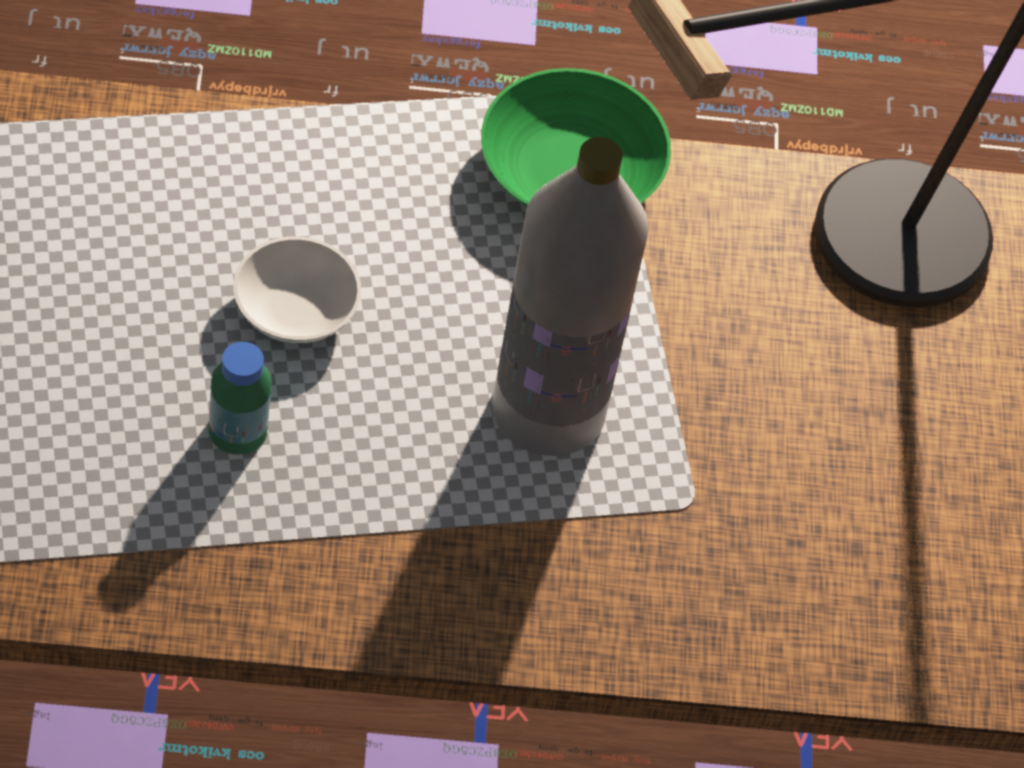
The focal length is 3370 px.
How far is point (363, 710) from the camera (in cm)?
320.3
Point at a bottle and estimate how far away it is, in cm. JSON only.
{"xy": [240, 400], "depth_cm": 246.0}
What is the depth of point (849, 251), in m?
2.67
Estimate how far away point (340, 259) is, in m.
2.60
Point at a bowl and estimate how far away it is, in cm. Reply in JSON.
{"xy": [297, 289], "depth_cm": 260.2}
